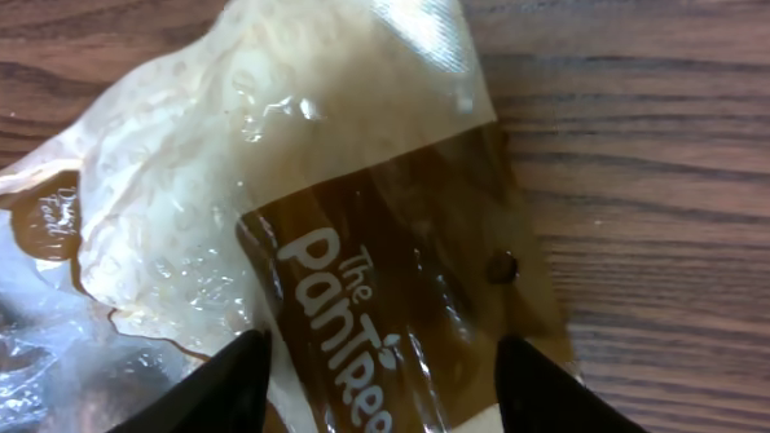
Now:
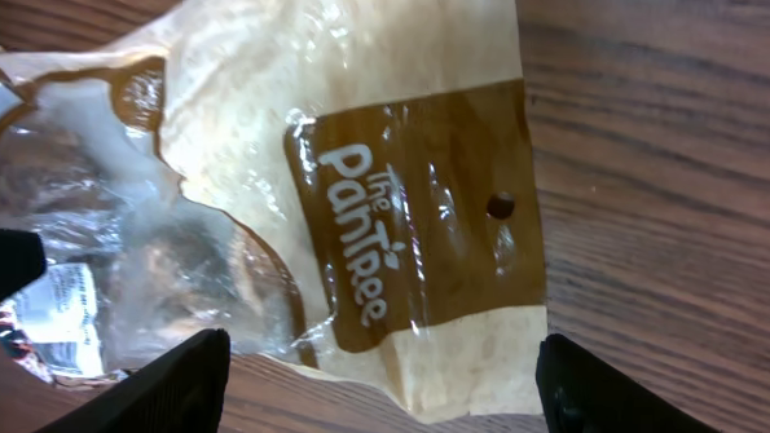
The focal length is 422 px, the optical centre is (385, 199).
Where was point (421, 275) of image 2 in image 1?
[425, 369]
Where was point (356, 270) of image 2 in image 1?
[348, 383]
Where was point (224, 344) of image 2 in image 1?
on the gripper
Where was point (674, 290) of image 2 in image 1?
[718, 319]
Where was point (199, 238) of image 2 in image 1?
[143, 380]
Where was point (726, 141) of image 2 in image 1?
[729, 141]
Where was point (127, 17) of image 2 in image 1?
[24, 133]
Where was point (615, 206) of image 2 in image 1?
[626, 237]
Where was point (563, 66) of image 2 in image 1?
[530, 94]
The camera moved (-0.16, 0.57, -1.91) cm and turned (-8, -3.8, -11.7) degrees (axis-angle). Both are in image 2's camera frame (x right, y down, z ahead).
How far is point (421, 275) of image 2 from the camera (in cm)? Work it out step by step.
Same point in image 1: (425, 369)
Lens distortion: small
With the camera's turn undone = (425, 369) rotated by (8, 3.8, 11.7) degrees = (423, 312)
Parallax in y = 312 - 275 = 37 px
Pixels from centre = 312 - 199 = 113 px
Depth = (focal length × move down - pixels from centre × move ahead) / parallax = (422 × 0.57 - 113 × (-1.91)) / 37 = (240.54 - (-215.83)) / 37 = 456.37 / 37 = 12.3 cm
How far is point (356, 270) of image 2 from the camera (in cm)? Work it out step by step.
Same point in image 1: (348, 383)
Lens distortion: small
With the camera's turn undone = (348, 383) rotated by (8, 3.8, 11.7) degrees = (348, 308)
Parallax in y = 308 - 270 = 38 px
Pixels from centre = 308 - 199 = 109 px
Depth = (focal length × move down - pixels from centre × move ahead) / parallax = (422 × 0.57 - 109 × (-1.91)) / 38 = (240.54 - (-208.19)) / 38 = 448.73 / 38 = 11.8 cm
